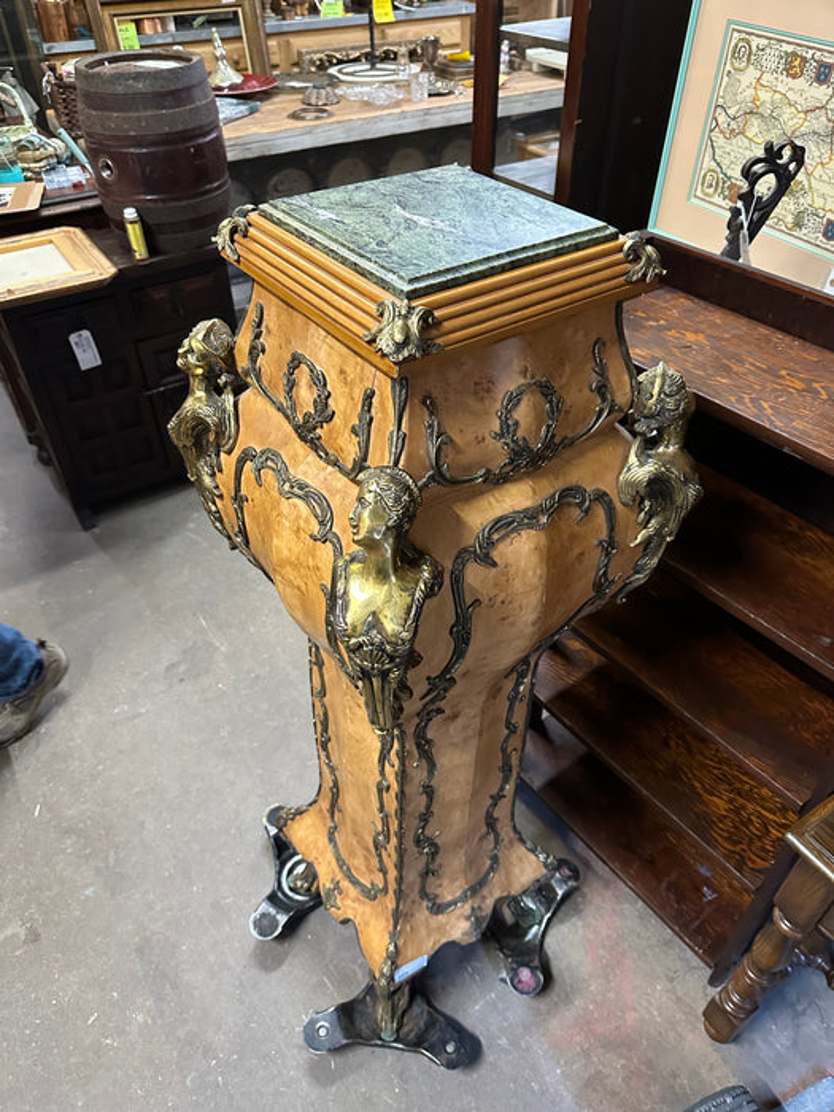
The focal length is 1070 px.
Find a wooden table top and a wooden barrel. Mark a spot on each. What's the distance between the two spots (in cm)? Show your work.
Wooden table top: pixel (375, 118), depth ~ 310.8 cm
Wooden barrel: pixel (156, 143), depth ~ 214.3 cm
Difference across the image ~ 60.0 cm
Depth difference = 310.8 - 214.3 = 96.5 cm
Distance = sqrt(difference across the image**2 + depth difference**2) = sqrt(60.0**2 + 96.5**2) = 113.6 cm
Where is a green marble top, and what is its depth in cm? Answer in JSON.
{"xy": [434, 229], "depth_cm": 105.8}
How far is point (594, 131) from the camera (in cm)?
150.8
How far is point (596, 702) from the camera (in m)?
1.754
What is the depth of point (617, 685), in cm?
178.7
